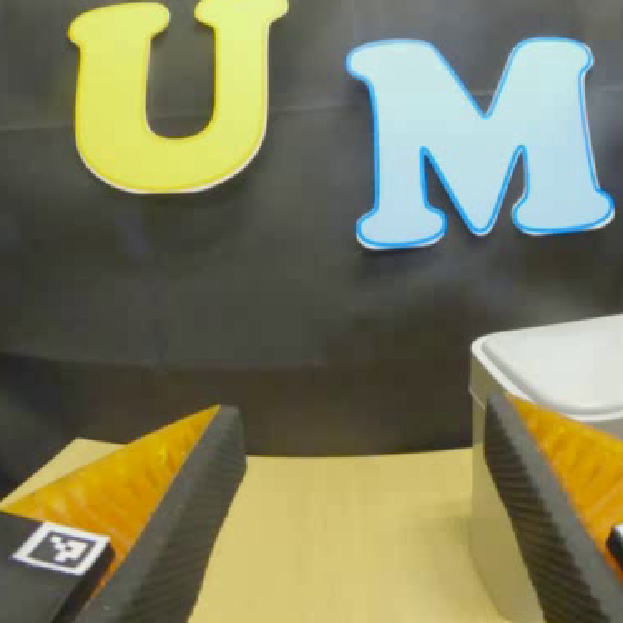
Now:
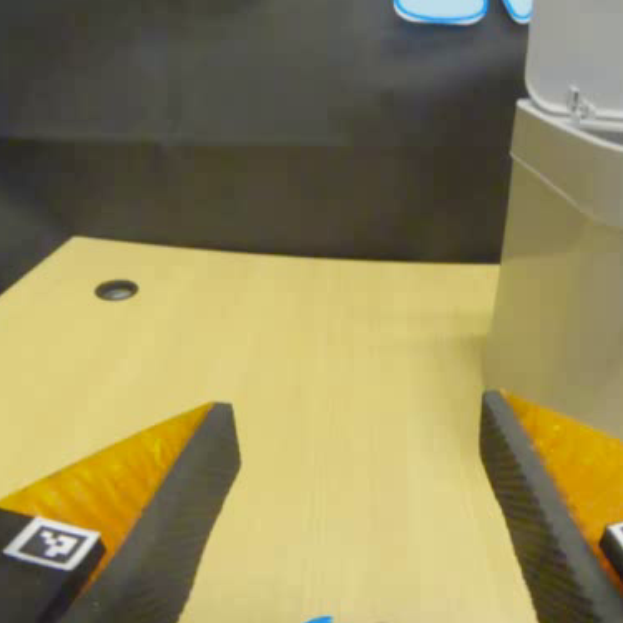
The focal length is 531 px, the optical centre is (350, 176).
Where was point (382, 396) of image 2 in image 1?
[385, 592]
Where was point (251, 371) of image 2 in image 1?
[259, 577]
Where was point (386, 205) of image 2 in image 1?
[373, 410]
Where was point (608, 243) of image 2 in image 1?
hidden
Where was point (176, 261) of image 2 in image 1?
hidden
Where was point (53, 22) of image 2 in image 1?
[36, 245]
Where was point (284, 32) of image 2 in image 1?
[257, 259]
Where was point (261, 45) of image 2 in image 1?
[236, 272]
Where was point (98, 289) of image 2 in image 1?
hidden
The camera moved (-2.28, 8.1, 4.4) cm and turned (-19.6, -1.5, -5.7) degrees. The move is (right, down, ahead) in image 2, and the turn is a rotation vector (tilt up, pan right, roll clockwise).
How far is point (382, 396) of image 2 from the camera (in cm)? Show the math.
Match in image 1: (385, 592)
Lens distortion: too large to triangulate
Estimated depth ≈ 44.3 cm
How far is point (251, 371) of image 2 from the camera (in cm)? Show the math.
Match in image 1: (259, 577)
Lens distortion: too large to triangulate
Estimated depth ≈ 46.9 cm
